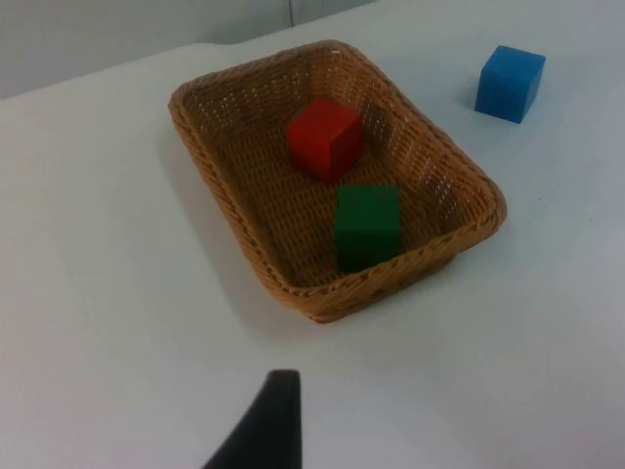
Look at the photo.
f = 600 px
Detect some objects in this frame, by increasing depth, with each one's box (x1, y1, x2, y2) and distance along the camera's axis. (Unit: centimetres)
- green cube: [335, 186, 400, 272]; 44.4 cm
- red cube: [286, 99, 362, 183]; 51.5 cm
- blue cube: [475, 46, 546, 123]; 57.9 cm
- brown wicker basket: [170, 41, 507, 322]; 59.8 cm

